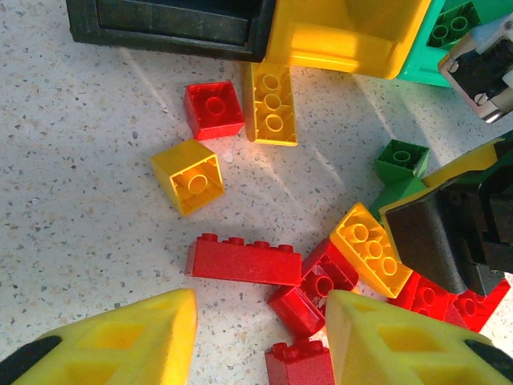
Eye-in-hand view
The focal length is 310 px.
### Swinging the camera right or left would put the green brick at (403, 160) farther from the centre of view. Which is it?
left

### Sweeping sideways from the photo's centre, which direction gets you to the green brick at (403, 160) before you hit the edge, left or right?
right

